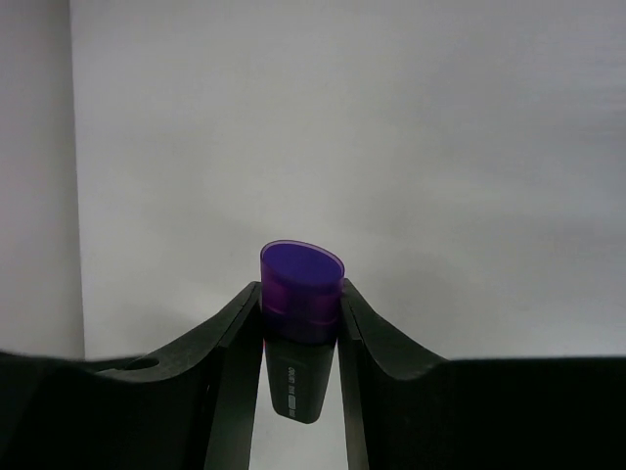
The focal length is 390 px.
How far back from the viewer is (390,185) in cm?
27.0

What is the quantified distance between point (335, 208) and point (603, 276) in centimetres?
17.4

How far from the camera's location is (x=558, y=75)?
203mm

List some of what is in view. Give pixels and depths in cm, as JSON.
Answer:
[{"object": "plain white wall", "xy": [411, 147], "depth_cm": 25.7}, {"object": "purple highlighter", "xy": [301, 279], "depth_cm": 11.0}]

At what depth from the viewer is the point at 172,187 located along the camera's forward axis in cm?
42.9

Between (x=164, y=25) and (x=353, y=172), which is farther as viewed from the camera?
(x=164, y=25)

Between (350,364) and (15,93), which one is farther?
(15,93)

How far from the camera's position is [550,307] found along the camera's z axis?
0.218 m

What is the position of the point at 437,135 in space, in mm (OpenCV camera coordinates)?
(78, -65, 246)

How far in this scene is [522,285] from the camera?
0.741 ft

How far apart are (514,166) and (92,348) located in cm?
65.7

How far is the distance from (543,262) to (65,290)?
701mm

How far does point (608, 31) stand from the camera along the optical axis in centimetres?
18.9

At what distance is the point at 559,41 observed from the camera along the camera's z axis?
0.201m

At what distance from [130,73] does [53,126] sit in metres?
0.235

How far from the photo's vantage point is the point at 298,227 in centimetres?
32.5

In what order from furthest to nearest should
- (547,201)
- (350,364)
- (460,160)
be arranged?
1. (460,160)
2. (547,201)
3. (350,364)

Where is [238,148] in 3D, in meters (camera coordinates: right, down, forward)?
(-0.071, -0.083, 0.358)
